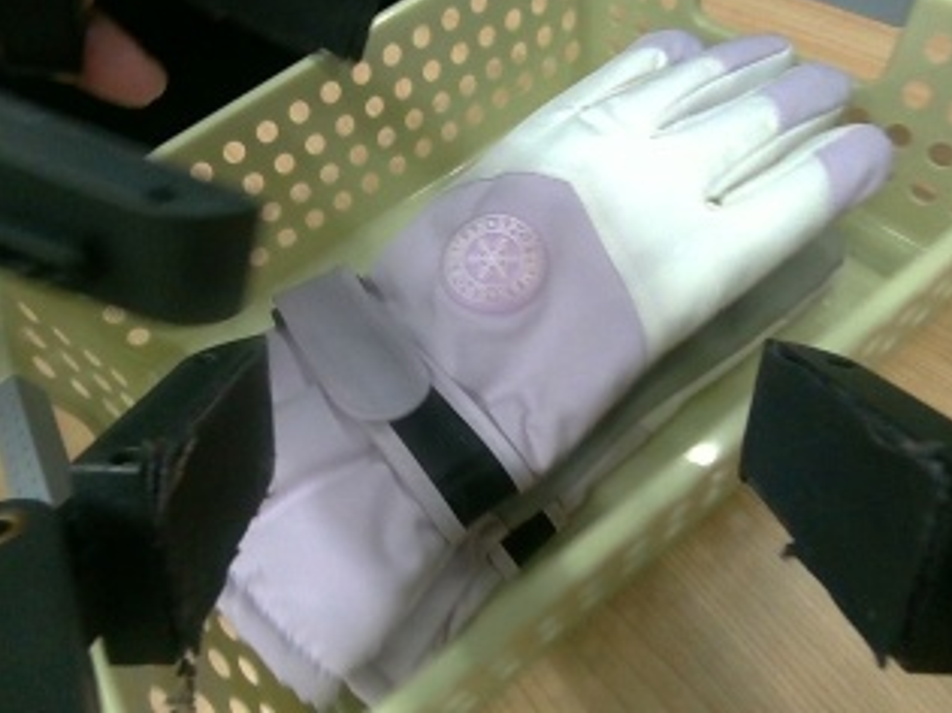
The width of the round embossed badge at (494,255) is 2.8 cm.
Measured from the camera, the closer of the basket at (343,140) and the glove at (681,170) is the glove.
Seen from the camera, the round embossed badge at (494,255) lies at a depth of 18.4 cm.
